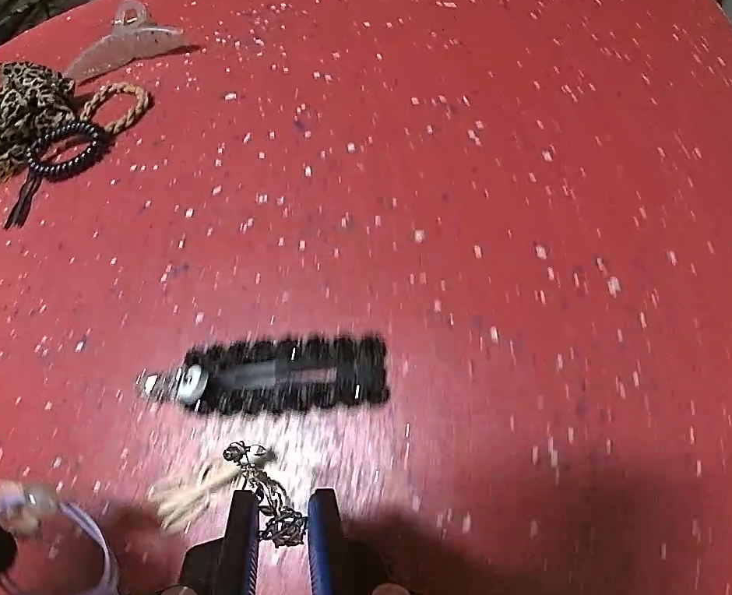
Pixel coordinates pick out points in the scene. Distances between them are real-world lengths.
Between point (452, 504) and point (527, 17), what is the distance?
0.288 metres

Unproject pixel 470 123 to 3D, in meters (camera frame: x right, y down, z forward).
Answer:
(0.054, -0.087, 0.225)

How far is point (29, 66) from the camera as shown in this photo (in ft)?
0.941

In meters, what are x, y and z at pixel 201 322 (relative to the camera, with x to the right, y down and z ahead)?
(-0.070, 0.010, 0.197)

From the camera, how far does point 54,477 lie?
17.4 cm

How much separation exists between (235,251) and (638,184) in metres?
0.194

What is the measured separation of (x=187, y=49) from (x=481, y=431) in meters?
0.305

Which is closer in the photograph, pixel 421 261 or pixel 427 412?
pixel 427 412

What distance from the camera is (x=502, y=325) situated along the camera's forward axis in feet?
0.591

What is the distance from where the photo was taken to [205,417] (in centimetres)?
17.8

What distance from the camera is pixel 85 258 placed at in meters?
0.224

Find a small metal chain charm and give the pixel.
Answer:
[269, 501]

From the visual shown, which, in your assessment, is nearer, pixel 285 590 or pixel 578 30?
pixel 285 590

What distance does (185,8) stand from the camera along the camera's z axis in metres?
0.325

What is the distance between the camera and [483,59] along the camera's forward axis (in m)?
0.246

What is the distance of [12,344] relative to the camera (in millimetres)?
209

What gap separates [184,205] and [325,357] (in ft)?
0.371

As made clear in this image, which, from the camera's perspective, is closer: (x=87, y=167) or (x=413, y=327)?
(x=413, y=327)
